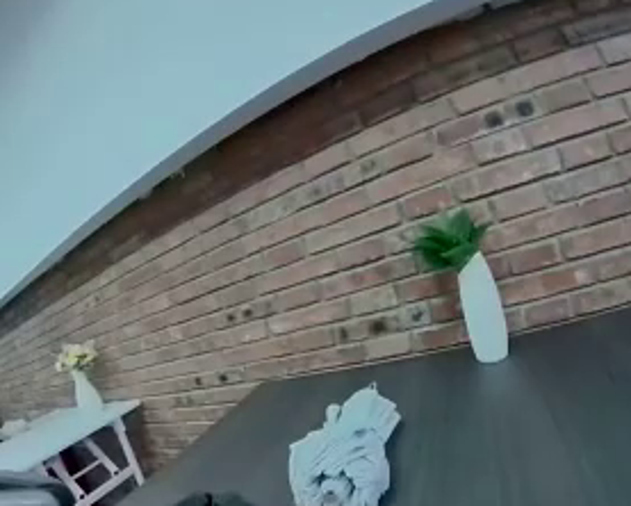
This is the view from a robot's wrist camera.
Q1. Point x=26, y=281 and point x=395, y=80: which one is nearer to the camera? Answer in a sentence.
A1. The closer one is point x=395, y=80.

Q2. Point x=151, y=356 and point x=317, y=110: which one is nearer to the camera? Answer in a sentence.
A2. The closer one is point x=317, y=110.

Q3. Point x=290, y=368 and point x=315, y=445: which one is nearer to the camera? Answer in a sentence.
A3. The closer one is point x=315, y=445.

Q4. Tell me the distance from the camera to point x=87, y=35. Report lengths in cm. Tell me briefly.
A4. Depth: 90.4 centimetres.

